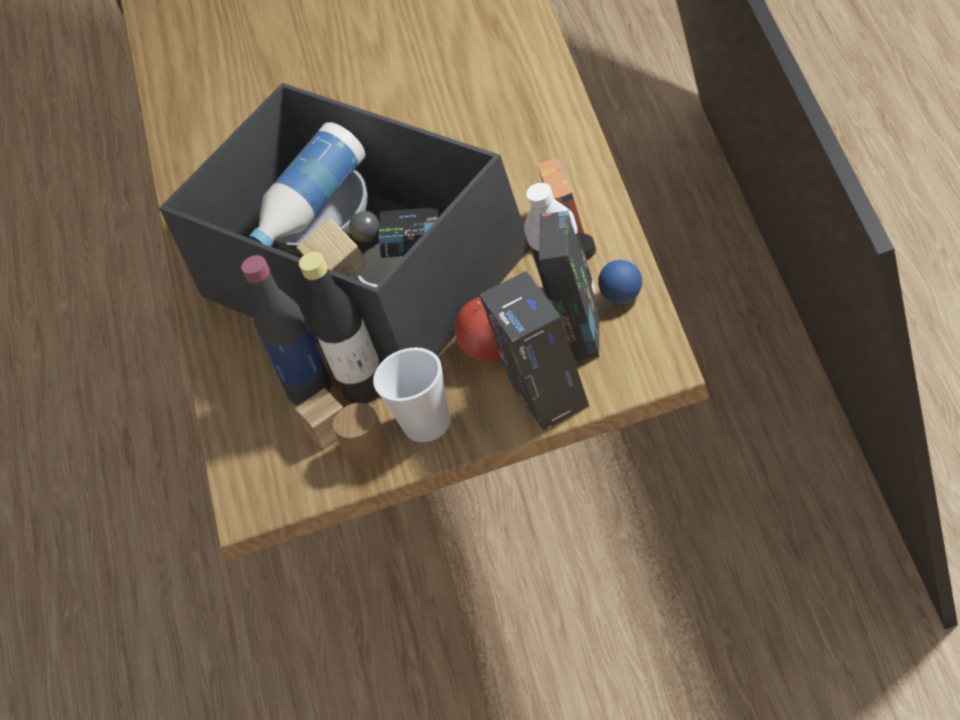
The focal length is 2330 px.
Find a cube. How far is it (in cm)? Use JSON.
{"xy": [320, 417], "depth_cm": 289.4}
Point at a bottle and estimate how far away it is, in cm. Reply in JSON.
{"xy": [285, 335], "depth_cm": 288.4}
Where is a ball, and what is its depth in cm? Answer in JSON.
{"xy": [363, 226], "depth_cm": 298.1}
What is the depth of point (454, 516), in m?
3.635
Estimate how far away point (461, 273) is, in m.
2.965
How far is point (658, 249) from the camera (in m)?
3.921
